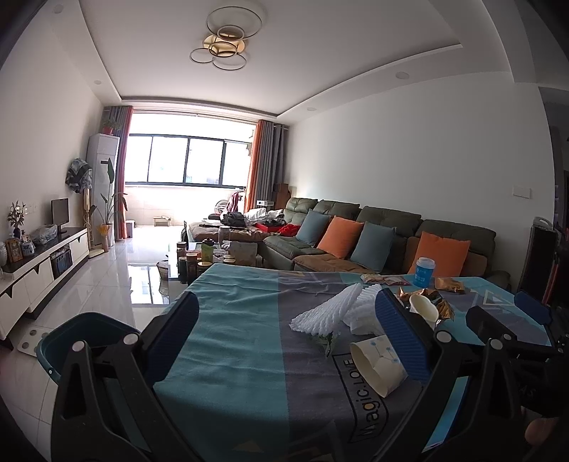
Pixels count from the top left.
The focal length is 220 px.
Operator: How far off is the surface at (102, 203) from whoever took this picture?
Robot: 236.9 centimeters
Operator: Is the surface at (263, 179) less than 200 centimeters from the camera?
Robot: No
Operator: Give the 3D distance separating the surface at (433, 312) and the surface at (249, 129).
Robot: 485.9 centimeters
